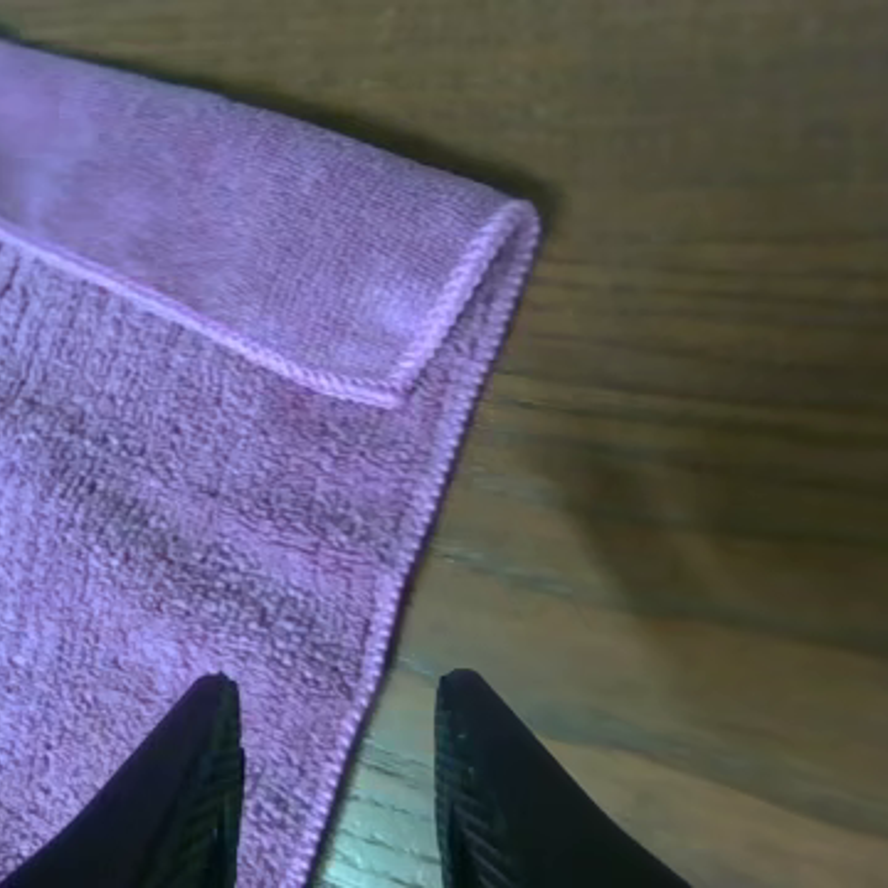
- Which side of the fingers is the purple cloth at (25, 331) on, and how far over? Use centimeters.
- Left by 7.9 centimeters.
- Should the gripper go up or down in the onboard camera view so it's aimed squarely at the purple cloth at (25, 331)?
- Up.
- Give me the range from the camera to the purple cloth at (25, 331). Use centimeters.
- 20.8 centimeters.
